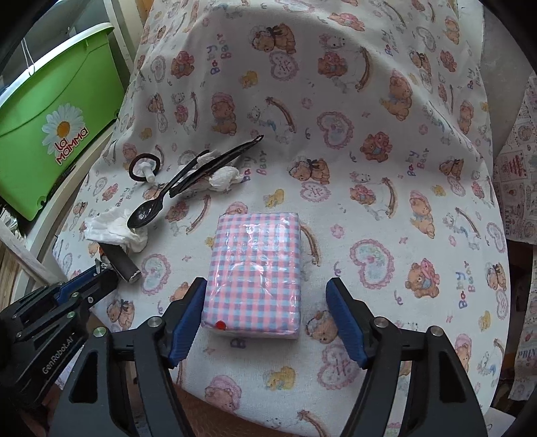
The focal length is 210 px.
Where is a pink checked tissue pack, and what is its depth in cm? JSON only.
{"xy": [252, 296], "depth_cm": 9.9}
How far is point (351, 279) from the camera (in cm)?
12.3
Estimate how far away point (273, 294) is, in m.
0.10
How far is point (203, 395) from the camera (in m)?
0.09
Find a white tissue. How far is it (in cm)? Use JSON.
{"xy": [109, 228], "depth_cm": 13.1}
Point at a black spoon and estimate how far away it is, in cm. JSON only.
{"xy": [150, 208], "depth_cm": 15.6}
